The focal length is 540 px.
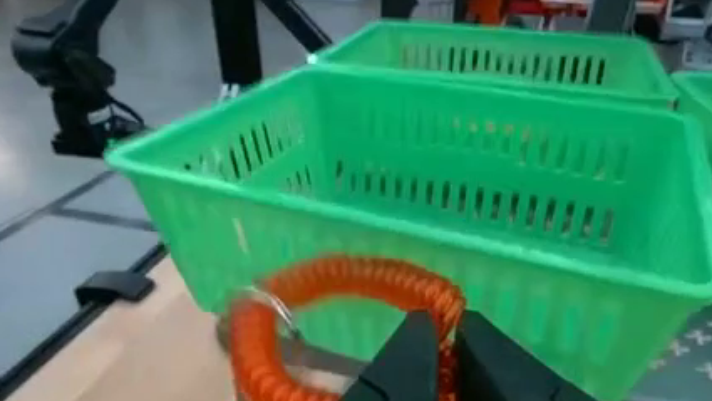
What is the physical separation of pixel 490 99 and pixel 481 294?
0.108m

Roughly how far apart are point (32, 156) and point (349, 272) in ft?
10.379

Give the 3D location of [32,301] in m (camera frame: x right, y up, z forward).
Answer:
(-1.025, -0.322, 1.740)

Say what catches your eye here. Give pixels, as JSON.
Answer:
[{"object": "orange coil band", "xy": [335, 331]}]

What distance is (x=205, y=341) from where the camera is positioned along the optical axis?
395 millimetres

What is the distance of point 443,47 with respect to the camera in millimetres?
311

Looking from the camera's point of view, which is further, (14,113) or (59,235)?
(14,113)

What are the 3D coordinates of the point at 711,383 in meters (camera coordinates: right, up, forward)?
(0.102, -0.052, 0.143)

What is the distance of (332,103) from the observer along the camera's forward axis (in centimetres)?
23.5

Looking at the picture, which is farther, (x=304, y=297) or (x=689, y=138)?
(x=689, y=138)

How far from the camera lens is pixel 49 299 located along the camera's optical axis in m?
1.746

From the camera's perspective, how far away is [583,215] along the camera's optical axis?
21.7 centimetres

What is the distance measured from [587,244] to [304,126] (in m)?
0.129

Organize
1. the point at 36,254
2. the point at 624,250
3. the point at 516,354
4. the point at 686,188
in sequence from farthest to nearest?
the point at 36,254
the point at 624,250
the point at 686,188
the point at 516,354

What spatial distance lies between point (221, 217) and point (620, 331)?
0.335 ft

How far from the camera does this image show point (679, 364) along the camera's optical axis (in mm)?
150

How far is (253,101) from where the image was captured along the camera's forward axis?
19.4cm

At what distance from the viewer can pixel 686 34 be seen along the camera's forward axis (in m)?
1.740
